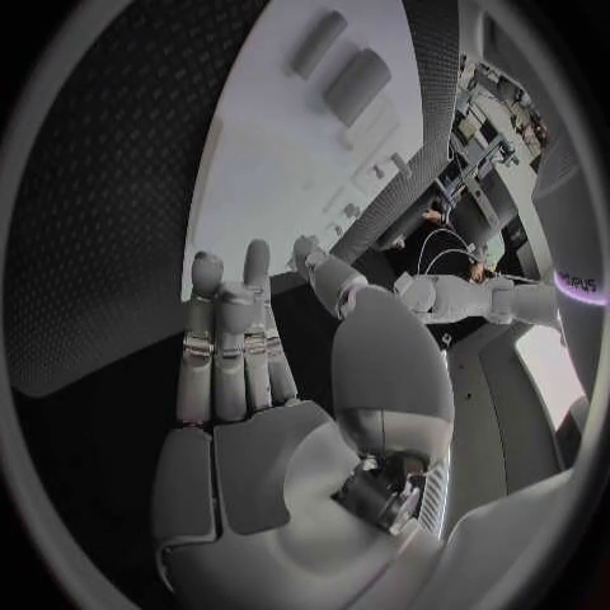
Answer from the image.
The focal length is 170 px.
Ranking the spot at [159, 240] and the spot at [359, 221] by distance from the camera, which comes out farther? Reply in plain English.
When the spot at [159, 240] and the spot at [359, 221] are compared by camera distance, the farther is the spot at [359, 221].
i need the depth for the spot at [301, 186]
Answer in mm. Reply in plain English.
The estimated depth of the spot at [301, 186] from the camera is 206 mm.
The spot at [450, 313] — depth? Answer in mm. Reply in plain English.
Looking through the camera, the spot at [450, 313] is about 359 mm away.
Please tell me the depth of the spot at [444, 289] as seen from the camera. Answer in mm. Reply in plain English.
From the viewpoint of this photo, the spot at [444, 289] is 380 mm away.
Depth to the spot at [263, 229], please. Answer in mm. Reply in plain English.
The depth of the spot at [263, 229] is 233 mm.
So how far away from us is the spot at [329, 122] in this picture? Answer in mm. Reply in plain English.
The image puts the spot at [329, 122] at a depth of 143 mm.
Based on this photo, what's the distance between the spot at [450, 313] and the spot at [444, 289]? Answer in mm. Reply in plain English.
The actual distance between the spot at [450, 313] and the spot at [444, 289] is close to 58 mm.
